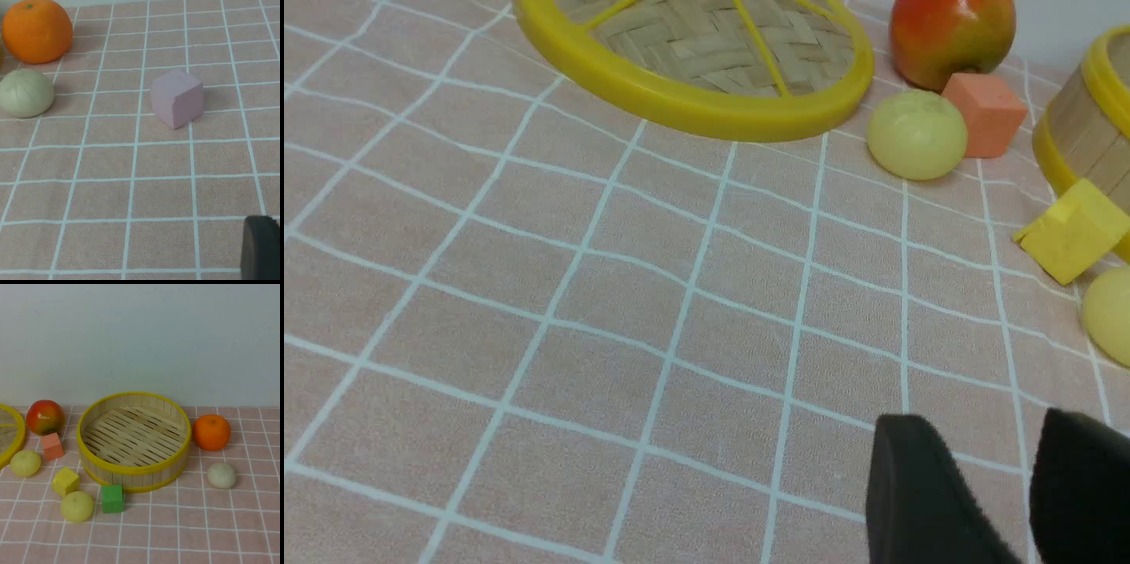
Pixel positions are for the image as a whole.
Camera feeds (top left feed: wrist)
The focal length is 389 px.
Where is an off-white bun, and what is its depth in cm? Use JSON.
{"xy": [25, 93], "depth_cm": 36.9}
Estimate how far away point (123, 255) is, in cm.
26.6
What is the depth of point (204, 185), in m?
0.302
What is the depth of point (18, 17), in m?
0.419
